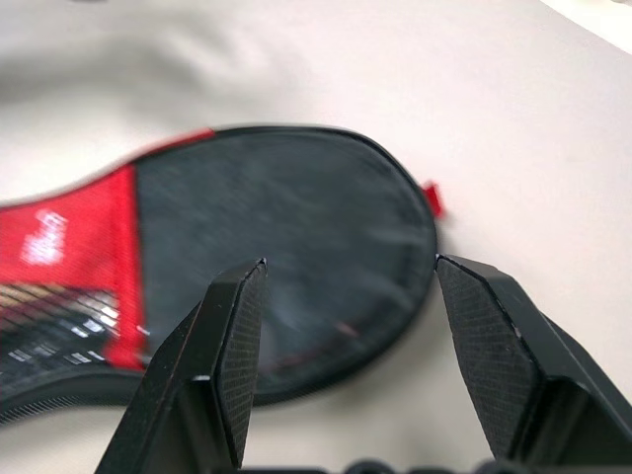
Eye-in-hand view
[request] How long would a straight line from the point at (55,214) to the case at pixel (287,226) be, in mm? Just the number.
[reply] 129
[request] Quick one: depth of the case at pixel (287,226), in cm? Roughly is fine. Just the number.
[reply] 19
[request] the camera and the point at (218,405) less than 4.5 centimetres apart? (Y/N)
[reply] N
